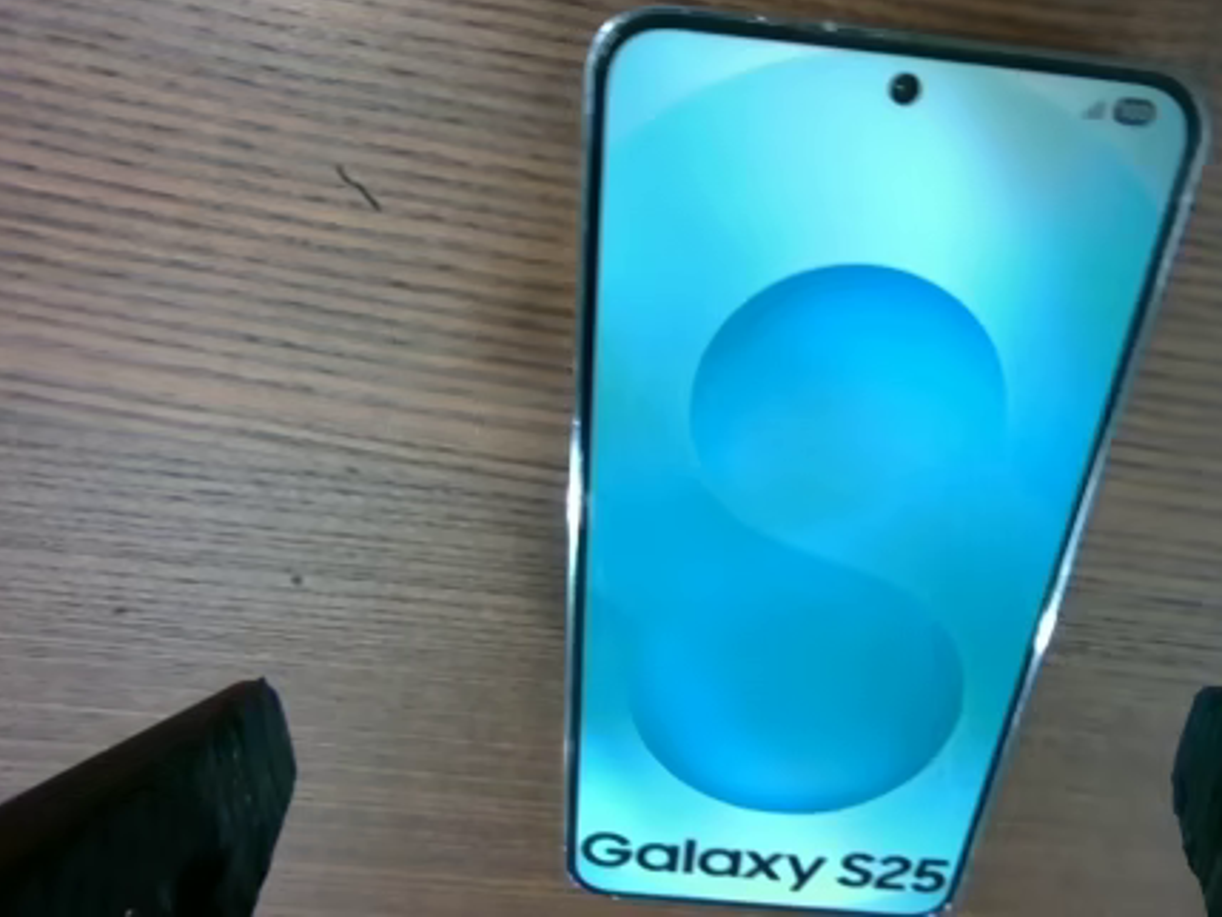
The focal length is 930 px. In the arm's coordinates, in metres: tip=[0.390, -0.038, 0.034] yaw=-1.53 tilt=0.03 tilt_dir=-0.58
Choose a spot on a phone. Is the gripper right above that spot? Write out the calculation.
Phone: at (890, 203)
Going straight down, the gripper lands at: (738, 548)
Gap right in the picture ≈ 0.017 m
Gap up in the picture ≈ 0.047 m
Picture right, in the arm's axes = (cos(yaw), sin(yaw)) = (cos(-1.53), sin(-1.53)) = (0.041, -0.999)
Picture up, in the arm's axes = (-sin(yaw), cos(yaw)) = (0.999, 0.041)
Move = gap right × picture right + gap up × picture up = 0.017 × (0.041, -0.999) + 0.047 × (0.999, 0.041) = (0.048, -0.015) m
New position = tip + move = (0.390, -0.038) + (0.048, -0.015) = (0.438, -0.053) m
Distance to move = √(0.048² + (-0.015)²) = 0.050 m
Lined up (within 0.02 m)? 0.050 ≥ 0.02, so no
